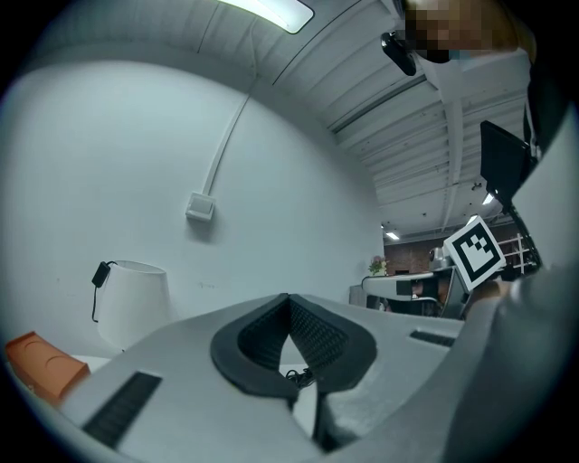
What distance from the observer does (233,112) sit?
58.9 cm

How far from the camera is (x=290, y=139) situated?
32.60 inches

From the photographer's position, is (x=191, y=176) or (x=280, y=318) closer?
(x=280, y=318)

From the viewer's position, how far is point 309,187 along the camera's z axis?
2.786 ft

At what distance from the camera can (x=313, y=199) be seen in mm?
849

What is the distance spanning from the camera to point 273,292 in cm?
57.6

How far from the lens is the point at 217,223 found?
0.483 metres

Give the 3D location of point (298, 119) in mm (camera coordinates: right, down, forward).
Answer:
(77, -916, 946)

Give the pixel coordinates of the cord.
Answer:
[298, 377]

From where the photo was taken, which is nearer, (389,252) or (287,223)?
(287,223)

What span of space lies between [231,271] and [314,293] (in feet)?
1.573

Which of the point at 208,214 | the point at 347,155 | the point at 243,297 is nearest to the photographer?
the point at 208,214

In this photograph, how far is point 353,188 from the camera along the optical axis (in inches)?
50.78

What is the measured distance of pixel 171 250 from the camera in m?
0.373

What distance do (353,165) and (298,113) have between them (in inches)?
33.71

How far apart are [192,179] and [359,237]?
1291mm

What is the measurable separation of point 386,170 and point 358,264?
1707 millimetres

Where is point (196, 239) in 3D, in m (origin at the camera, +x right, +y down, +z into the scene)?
(-0.330, 0.032, 0.430)
